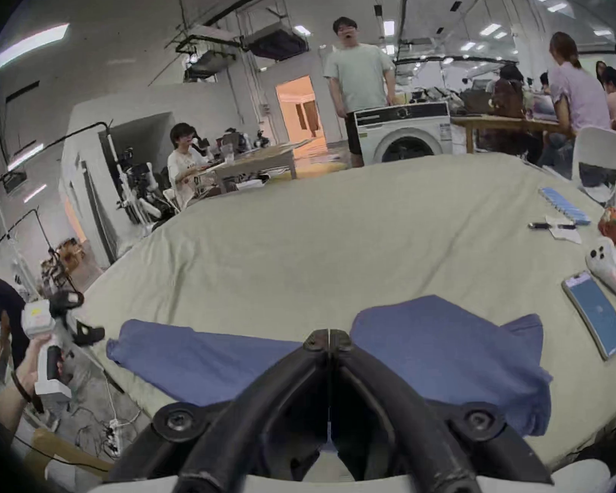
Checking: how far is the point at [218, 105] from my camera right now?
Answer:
Approximately 480.1 cm.
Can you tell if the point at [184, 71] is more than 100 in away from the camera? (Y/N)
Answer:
Y
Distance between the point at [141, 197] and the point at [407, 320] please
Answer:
Approximately 356.1 cm.
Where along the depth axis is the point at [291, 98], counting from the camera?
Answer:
Roughly 534.1 cm from the viewpoint.
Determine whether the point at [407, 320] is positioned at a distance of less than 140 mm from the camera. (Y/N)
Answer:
N
